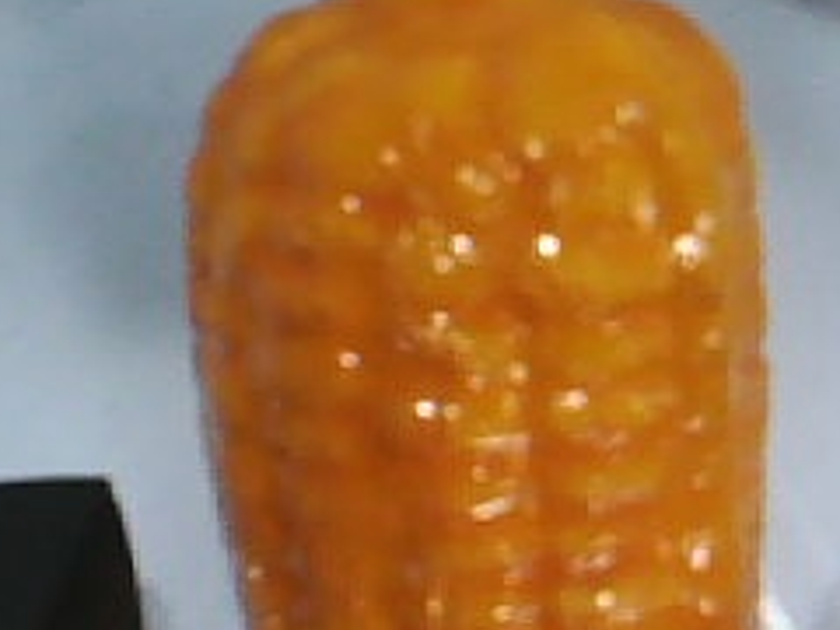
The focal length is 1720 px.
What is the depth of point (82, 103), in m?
0.15
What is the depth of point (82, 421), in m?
0.16
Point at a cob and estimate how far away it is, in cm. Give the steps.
Position in the image: (488, 505)
Endpoints: (218, 465), (764, 465)
Apparent size = 764 - 218 = 546 px
True size ≈ 3.9 cm
Distance = focal length × true size / apparent size = 1720 × 3.9 / 546 = 12.3 cm
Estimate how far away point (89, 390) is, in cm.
15.6
